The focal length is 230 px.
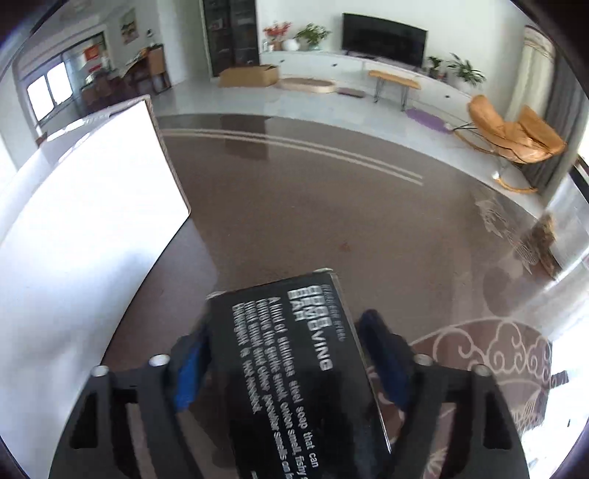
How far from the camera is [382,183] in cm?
20.2

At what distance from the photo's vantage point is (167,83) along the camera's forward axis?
8.347 ft

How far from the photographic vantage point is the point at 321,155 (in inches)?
9.02

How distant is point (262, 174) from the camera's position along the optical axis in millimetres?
211

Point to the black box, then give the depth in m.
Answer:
(295, 369), 0.087 m

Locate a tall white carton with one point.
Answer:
(85, 236)

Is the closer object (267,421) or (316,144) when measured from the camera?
(267,421)

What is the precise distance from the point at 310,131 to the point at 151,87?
4132 mm

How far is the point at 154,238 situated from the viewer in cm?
14.9

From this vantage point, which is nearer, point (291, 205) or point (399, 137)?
point (291, 205)

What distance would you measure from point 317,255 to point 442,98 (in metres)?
2.499

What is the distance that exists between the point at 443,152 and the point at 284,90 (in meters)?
1.582

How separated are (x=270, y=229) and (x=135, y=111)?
129 mm

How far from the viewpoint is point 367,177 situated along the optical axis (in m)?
0.207

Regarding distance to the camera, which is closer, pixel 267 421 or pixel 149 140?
pixel 267 421

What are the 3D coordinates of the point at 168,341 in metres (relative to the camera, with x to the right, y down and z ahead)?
(-0.077, 0.055, 0.124)

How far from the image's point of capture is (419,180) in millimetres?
208

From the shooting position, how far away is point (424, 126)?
1.436 metres

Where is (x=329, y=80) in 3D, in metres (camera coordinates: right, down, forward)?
(0.437, -1.881, 1.871)
